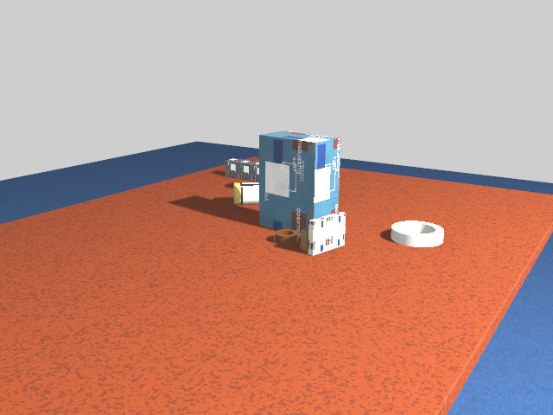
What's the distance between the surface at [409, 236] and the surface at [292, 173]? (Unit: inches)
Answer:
11.1
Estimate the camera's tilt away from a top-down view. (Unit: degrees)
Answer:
74
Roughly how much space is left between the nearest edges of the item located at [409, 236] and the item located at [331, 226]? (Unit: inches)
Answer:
4.5
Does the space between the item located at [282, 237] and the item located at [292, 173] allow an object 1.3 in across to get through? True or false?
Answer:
false
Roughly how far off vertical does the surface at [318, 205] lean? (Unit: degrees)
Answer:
0
